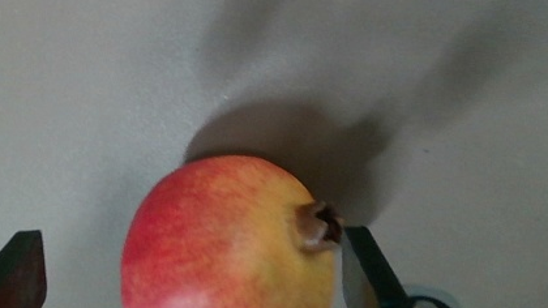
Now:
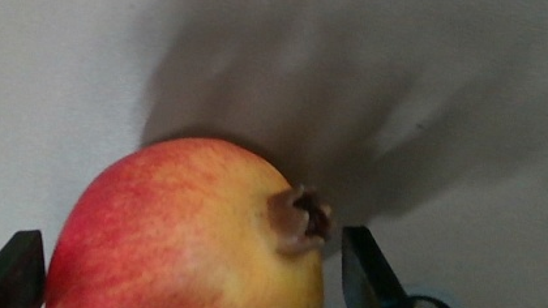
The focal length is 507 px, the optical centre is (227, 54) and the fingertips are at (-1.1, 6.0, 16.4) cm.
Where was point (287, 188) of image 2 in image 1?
[311, 201]
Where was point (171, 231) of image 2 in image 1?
[224, 228]
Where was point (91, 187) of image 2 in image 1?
[158, 189]
